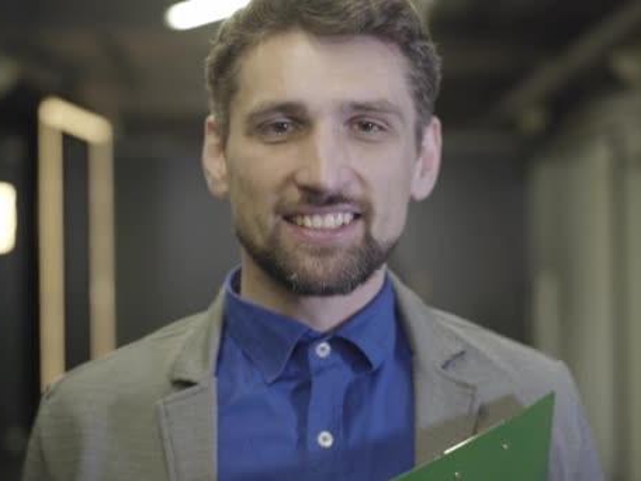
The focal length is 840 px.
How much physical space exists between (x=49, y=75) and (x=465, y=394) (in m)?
4.24

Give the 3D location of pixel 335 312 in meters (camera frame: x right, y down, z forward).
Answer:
(0.02, 0.11, 1.29)

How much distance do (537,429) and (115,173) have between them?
6.30 meters

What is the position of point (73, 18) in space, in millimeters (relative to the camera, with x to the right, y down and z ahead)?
(-1281, -1150, 4340)

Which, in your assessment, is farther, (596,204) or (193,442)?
(596,204)

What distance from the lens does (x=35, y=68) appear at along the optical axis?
480 cm

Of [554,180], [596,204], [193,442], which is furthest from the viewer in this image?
[554,180]

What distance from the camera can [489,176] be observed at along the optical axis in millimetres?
7219

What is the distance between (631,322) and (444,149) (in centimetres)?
286

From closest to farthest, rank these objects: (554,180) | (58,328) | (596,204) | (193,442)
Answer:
1. (193,442)
2. (58,328)
3. (596,204)
4. (554,180)

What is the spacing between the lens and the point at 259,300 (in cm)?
132

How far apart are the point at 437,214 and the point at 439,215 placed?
0.02 metres

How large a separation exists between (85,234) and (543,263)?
152 inches

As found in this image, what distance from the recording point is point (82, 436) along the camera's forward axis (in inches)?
49.3

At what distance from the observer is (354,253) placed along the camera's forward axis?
1.22 m

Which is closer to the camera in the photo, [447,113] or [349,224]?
[349,224]

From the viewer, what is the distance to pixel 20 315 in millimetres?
4977

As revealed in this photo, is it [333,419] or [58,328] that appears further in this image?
[58,328]

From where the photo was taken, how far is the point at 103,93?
568 centimetres

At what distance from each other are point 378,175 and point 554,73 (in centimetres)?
414

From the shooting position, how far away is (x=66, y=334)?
4.44 meters

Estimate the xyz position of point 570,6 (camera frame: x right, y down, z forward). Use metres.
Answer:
(1.48, -1.39, 4.96)

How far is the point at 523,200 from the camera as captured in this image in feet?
23.8
